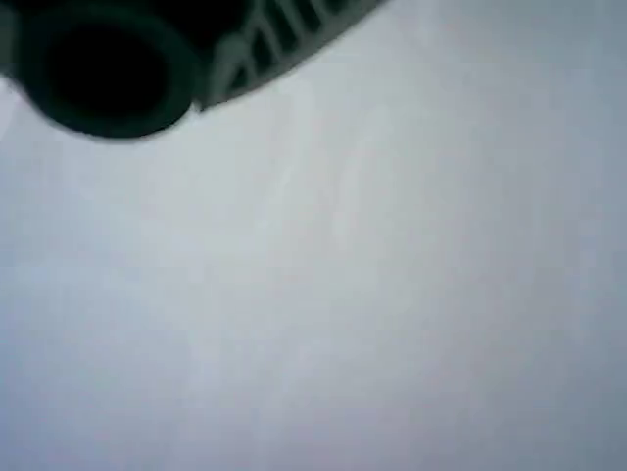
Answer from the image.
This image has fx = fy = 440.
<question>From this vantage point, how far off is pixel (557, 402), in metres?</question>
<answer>0.272m from the camera.</answer>
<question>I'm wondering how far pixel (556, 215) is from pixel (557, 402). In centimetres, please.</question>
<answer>roughly 11.7cm</answer>
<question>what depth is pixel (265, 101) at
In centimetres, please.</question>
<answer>23.8cm from the camera.</answer>
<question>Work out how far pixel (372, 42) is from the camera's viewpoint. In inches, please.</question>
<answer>Maybe 9.2in.</answer>
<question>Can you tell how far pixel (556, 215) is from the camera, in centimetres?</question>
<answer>Around 25.1cm.</answer>
